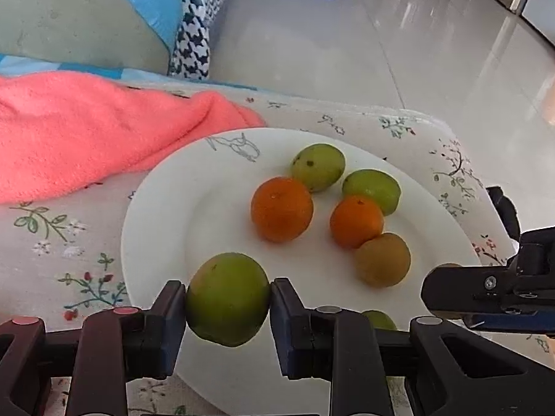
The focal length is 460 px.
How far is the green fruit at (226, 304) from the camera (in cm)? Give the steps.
Real size ≈ 3.0 cm
Edge pixels: (215, 342), (242, 254)
Size in pixels = sqrt((242 - 215)^2 + (342 - 254)^2) = 92 px
Depth = focal length * real size / size in pixels = 460 * 3.0 / 92 = 15.0 cm
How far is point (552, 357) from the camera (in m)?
0.22
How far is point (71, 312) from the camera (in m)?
0.19
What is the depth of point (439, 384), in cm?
7.0
